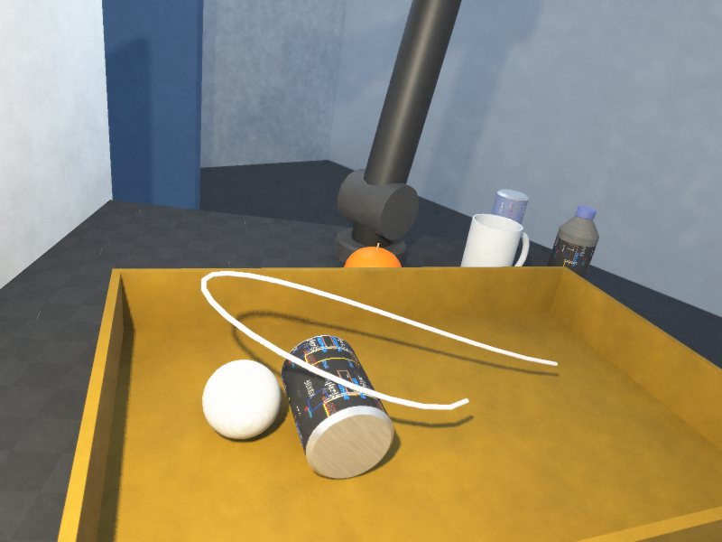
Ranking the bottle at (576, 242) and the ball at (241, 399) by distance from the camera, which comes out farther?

bottle

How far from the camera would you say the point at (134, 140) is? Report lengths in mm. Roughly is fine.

2069

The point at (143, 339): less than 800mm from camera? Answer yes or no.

Yes.

